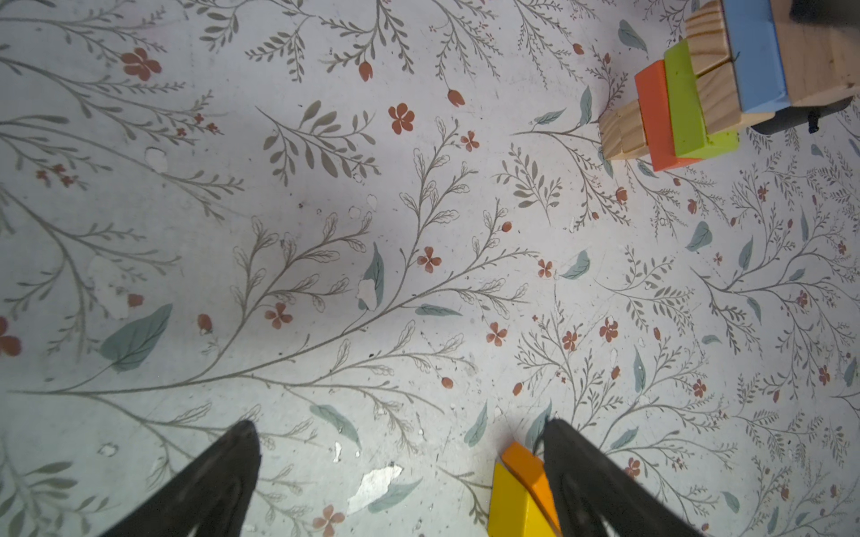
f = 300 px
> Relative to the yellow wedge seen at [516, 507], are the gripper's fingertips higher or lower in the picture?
higher
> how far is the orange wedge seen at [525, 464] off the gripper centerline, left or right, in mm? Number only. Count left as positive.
-70
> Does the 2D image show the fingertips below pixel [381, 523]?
no
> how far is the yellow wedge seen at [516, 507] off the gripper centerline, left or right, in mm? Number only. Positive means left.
-62
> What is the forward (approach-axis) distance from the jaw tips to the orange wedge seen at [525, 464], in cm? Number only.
4.5
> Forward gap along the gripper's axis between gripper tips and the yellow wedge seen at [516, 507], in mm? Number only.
30
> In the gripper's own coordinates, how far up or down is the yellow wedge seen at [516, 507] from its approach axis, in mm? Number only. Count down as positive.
97
